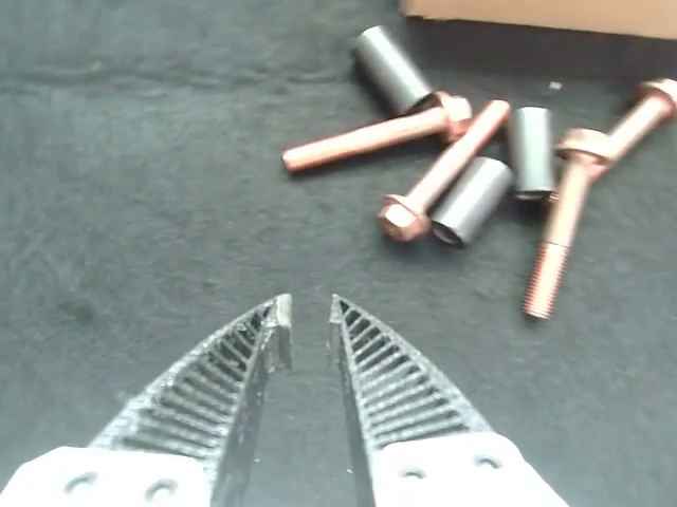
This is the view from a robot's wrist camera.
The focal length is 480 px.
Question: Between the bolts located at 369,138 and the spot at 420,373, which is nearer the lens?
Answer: spot at 420,373

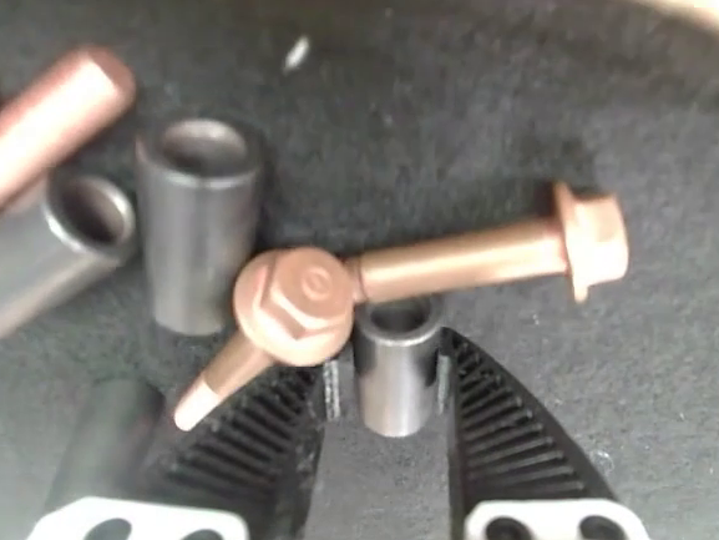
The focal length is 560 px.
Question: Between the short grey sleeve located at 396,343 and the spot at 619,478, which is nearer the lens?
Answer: short grey sleeve located at 396,343

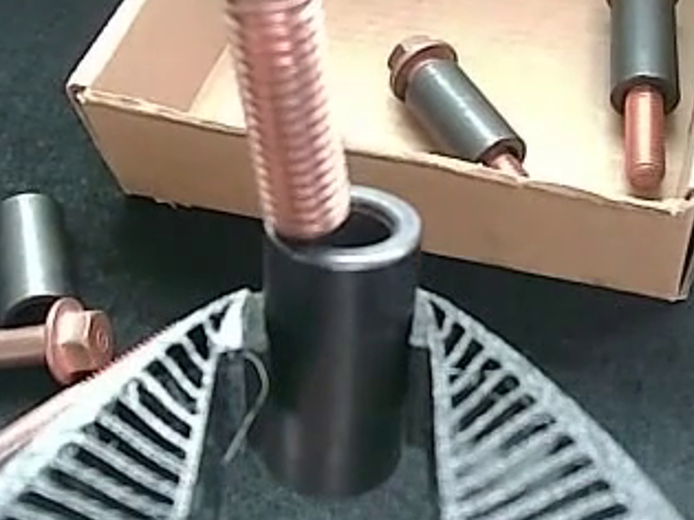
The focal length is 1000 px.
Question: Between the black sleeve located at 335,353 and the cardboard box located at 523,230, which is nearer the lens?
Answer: black sleeve

